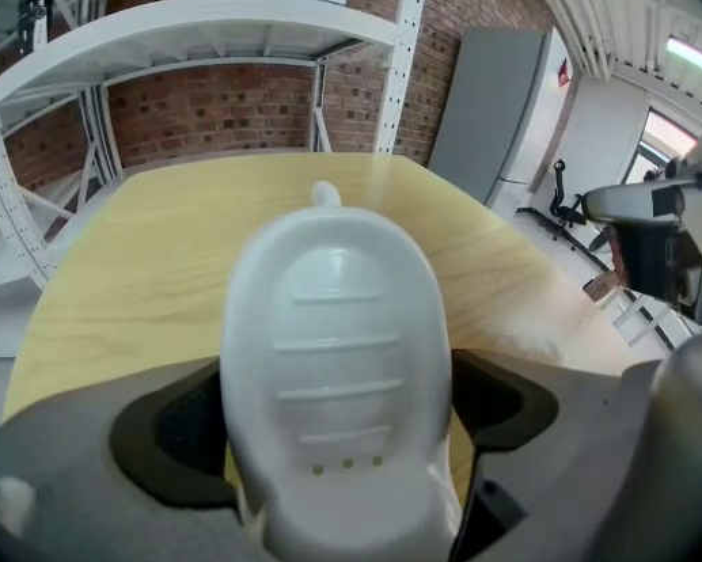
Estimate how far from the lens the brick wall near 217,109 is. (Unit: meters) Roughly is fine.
About 0.59 m
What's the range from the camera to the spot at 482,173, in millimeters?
About 938 mm
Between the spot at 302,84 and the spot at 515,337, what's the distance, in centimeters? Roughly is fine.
About 112 cm
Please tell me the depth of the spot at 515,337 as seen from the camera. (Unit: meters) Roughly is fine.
About 0.15 m
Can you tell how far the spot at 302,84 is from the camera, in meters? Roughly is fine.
About 0.66 m
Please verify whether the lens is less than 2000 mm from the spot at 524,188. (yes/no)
Yes
